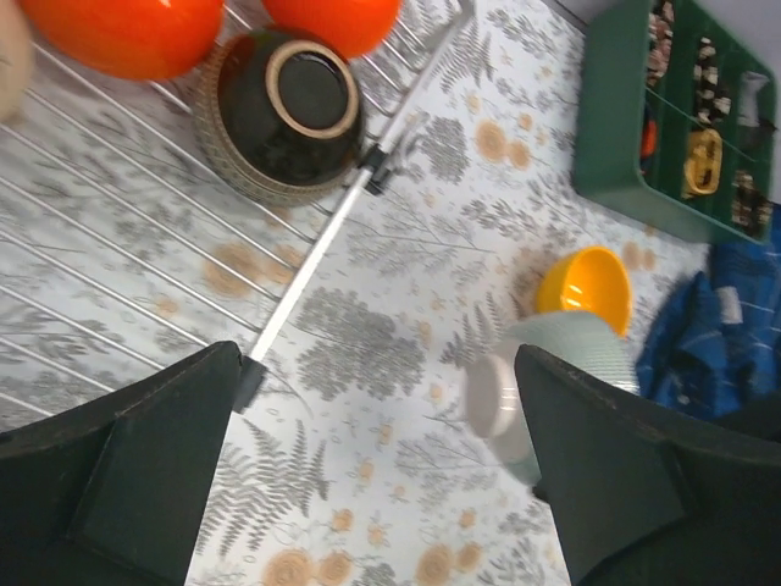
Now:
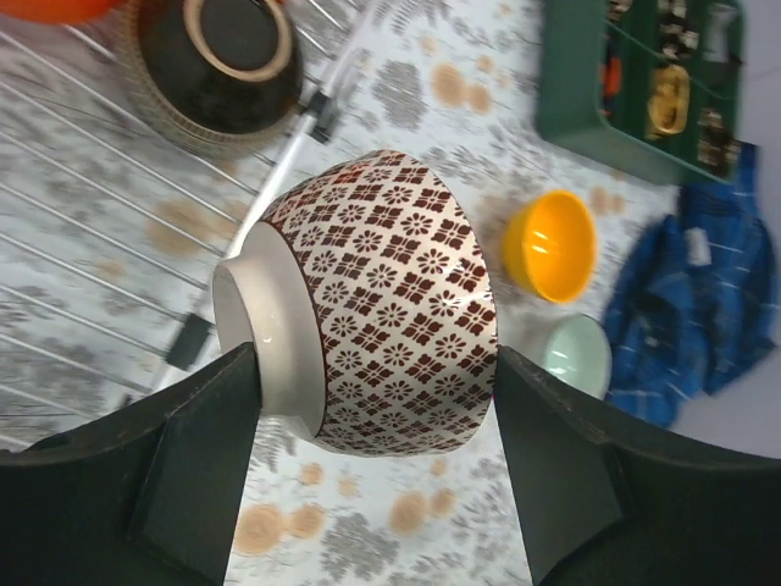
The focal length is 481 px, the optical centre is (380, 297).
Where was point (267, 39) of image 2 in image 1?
[338, 101]
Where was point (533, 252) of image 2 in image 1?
[568, 305]
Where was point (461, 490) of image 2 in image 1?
[489, 544]
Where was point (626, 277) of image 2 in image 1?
[657, 333]
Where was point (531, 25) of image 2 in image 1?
[569, 86]
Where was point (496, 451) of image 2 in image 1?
[524, 505]
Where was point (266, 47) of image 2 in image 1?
[336, 107]
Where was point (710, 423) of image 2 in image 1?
hidden
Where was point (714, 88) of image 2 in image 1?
[746, 151]
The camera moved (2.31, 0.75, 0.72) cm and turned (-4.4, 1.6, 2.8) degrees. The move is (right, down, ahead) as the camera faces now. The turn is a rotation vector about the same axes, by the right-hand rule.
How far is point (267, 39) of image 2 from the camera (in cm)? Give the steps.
In image 1: (338, 101)
Lens distortion: small
With the camera's turn undone = (338, 101) rotated by (4.4, -1.6, -2.8) degrees = (312, 58)
Shift in x = 312 - 267 = 45 px
Pixels from centre = 312 - 380 = -68 px
Depth = (focal length * move right - pixels from centre * move ahead) / shift = (481 * 2.31 - (-68) * 0.72) / 45 = (1111.11 - (-48.96)) / 45 = 1160.07 / 45 = 25.8 cm
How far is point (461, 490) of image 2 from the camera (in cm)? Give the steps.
In image 1: (489, 544)
Lens distortion: small
With the camera's turn undone = (489, 544) rotated by (4.4, -1.6, -2.8) degrees = (482, 493)
Shift in x = 482 - 461 = 21 px
Pixels from centre = 482 - 380 = 102 px
Depth = (focal length * move right - pixels from centre * move ahead) / shift = (481 * 2.31 - 102 * 0.72) / 21 = (1111.11 - 73.44) / 21 = 1037.67 / 21 = 49.4 cm
